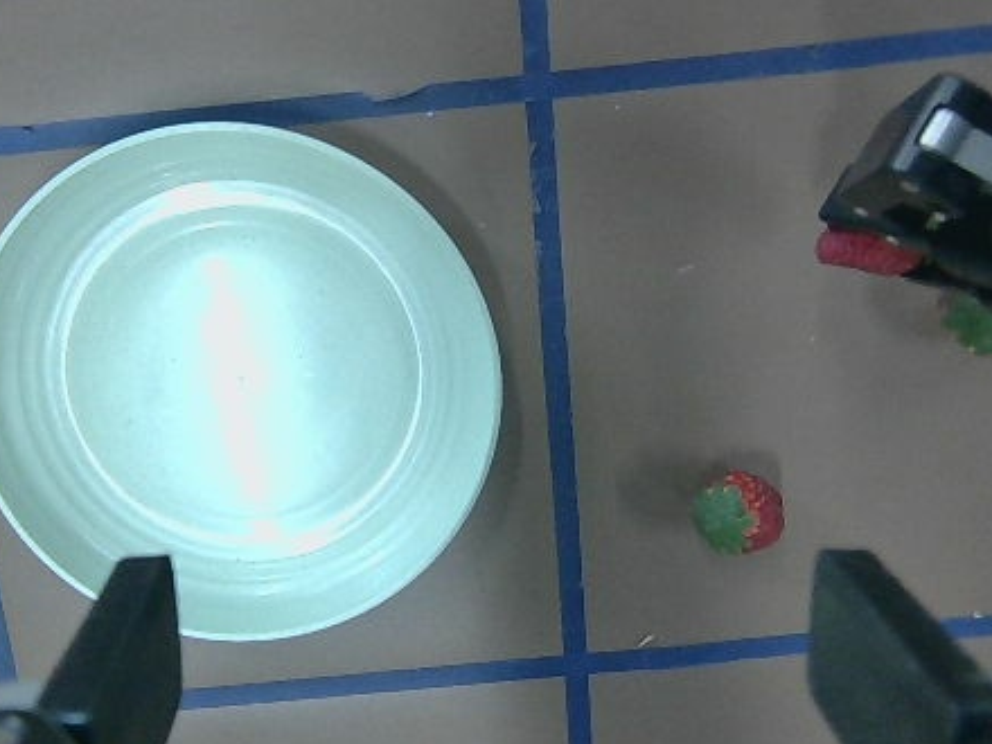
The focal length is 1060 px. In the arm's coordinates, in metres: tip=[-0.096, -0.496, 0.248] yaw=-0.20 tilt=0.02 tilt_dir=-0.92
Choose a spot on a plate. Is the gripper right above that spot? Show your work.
Plate: at (231, 361)
Spot straight below the gripper: (453, 287)
Gap right in the image: about -0.086 m
Gap up in the image: about -0.031 m
Image right, in the arm's axes = (cos(yaw), sin(yaw)) = (cos(-0.20), sin(-0.20)) = (0.980, -0.199)
Image up, in the arm's axes = (-sin(yaw), cos(yaw)) = (0.199, 0.980)
Move = gap right * image right + gap up * image up = -0.086 * (0.980, -0.199) + (-0.031) * (0.199, 0.980) = (-0.090, -0.013) m
New position = tip + move = (-0.096, -0.496) + (-0.090, -0.013) = (-0.186, -0.509) m
Distance to move = sqrt((-0.090)^2 + (-0.013)^2) = 0.091 m
Lined up (within 0.02 m)? 0.091 >= 0.02, so no
